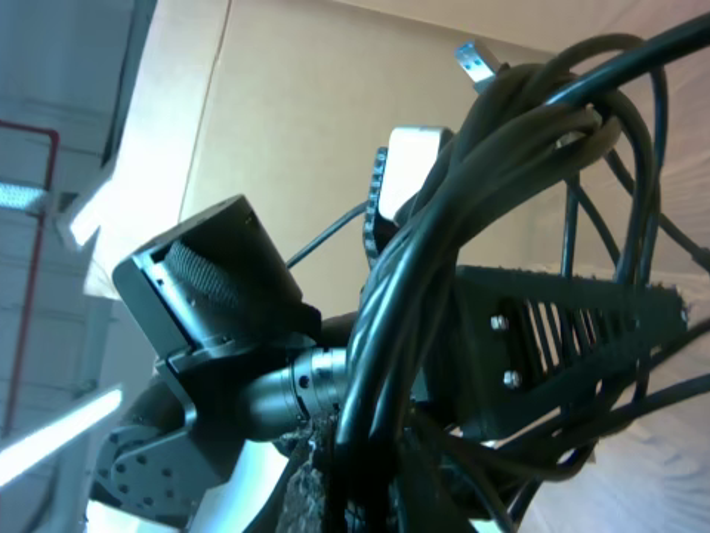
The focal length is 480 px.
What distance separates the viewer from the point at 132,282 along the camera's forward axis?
8.59 inches

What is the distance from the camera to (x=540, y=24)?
0.752 metres

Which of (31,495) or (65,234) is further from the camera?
(31,495)

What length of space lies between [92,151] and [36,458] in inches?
88.58

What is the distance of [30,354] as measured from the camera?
3.801 meters

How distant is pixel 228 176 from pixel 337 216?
0.240m

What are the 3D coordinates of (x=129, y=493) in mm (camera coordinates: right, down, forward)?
(-114, 115, 248)

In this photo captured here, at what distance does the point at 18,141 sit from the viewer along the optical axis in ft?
11.340

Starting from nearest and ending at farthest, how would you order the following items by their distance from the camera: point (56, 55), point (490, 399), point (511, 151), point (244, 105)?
point (511, 151) < point (490, 399) < point (244, 105) < point (56, 55)

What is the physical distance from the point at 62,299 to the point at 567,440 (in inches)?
177.06

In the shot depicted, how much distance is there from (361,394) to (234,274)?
142mm

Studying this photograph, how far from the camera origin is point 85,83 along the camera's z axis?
366.1 cm

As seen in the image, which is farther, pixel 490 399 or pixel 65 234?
pixel 65 234

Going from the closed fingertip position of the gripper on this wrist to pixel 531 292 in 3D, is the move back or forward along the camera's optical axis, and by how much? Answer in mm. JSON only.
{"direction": "forward", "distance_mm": 80}

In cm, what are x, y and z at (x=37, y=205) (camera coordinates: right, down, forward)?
(-234.6, -45.5, 363.5)

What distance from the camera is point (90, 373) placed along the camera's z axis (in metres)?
4.242

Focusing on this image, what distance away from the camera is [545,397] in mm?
171

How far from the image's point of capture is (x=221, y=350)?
0.217 m

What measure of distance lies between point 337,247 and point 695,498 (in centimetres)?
68.4

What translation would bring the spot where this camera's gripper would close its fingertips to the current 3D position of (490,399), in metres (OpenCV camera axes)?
(0.046, 0.014, 0.079)

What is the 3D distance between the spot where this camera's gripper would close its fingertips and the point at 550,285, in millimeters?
108

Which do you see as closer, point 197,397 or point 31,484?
point 197,397

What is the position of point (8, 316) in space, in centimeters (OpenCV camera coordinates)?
(-255.2, 36.5, 362.7)

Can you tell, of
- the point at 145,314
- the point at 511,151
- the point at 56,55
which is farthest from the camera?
the point at 56,55

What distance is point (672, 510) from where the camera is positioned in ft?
1.370

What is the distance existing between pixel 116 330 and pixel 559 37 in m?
4.424

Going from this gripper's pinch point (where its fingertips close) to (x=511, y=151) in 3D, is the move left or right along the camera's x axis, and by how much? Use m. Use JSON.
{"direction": "right", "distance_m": 0.027}
